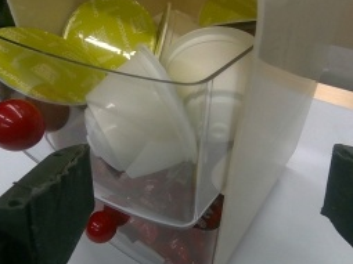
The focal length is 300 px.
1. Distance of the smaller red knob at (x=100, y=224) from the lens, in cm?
Roughly 15.9 centimeters.
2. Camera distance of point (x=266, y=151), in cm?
Roughly 15.1 centimeters.
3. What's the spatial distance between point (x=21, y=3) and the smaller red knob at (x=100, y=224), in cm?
Roughly 11.7 centimeters.
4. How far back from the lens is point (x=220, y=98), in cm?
Roughly 9.5 centimeters.
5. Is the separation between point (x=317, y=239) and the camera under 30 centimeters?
Yes.
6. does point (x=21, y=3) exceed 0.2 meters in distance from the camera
No.
